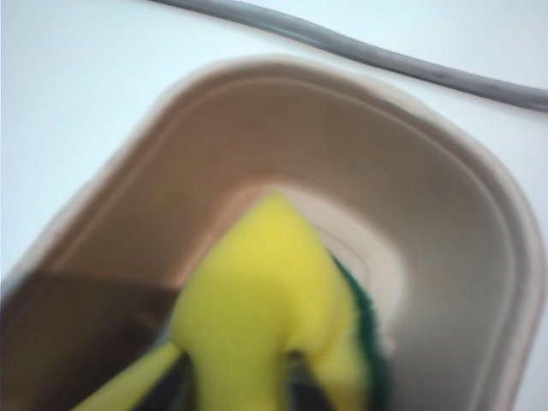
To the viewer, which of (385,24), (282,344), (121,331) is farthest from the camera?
(385,24)

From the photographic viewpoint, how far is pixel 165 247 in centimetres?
13.6

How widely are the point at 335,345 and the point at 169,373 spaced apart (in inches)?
1.63

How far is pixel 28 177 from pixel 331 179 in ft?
0.38

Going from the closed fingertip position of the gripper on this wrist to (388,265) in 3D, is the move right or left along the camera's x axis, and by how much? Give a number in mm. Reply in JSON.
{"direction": "right", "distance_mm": 49}

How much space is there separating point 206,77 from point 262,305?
112 millimetres

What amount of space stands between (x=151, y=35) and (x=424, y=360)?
0.17m

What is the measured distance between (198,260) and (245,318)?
0.173 ft

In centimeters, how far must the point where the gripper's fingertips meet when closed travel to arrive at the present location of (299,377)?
1.8

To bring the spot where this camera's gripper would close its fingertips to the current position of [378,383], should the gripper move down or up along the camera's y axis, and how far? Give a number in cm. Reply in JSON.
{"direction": "down", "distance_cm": 2.0}

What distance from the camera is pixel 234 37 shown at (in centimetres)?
18.0

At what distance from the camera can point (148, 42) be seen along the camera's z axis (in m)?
0.17

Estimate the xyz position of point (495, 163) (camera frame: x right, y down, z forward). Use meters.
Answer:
(0.091, -0.018, 0.165)

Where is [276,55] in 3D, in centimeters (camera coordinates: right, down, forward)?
(-0.2, -6.9, 17.8)

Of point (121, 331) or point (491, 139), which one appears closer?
point (121, 331)

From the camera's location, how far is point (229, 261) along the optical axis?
10.5cm

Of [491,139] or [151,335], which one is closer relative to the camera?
[151,335]

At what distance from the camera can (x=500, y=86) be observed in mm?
180

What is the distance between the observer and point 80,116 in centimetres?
15.8

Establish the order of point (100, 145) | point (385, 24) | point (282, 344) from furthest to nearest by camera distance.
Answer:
point (385, 24)
point (100, 145)
point (282, 344)

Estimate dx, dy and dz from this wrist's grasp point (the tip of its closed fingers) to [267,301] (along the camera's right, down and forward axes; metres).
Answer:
(0.006, -0.014, 0.003)

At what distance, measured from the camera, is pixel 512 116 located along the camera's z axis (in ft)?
0.58

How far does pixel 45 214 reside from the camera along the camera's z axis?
14.3cm

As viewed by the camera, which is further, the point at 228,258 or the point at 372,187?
the point at 372,187

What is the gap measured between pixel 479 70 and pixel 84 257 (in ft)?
0.61

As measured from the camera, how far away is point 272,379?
9.3 cm

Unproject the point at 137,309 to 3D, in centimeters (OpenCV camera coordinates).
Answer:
(-4.9, 3.5, 13.3)
